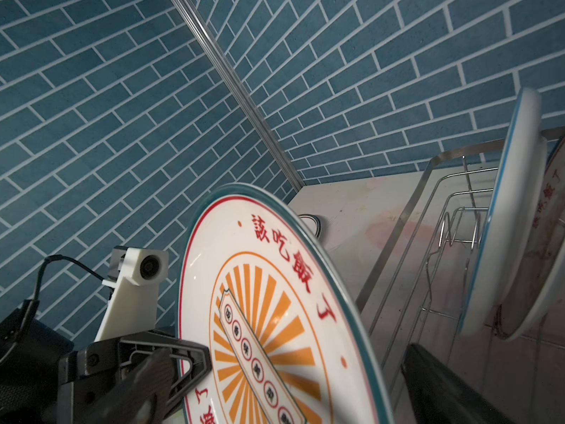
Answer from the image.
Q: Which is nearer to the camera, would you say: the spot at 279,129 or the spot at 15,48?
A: Going with the spot at 15,48.
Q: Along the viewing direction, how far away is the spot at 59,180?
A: It's about 0.558 m away.
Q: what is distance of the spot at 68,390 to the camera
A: Around 0.166 m.
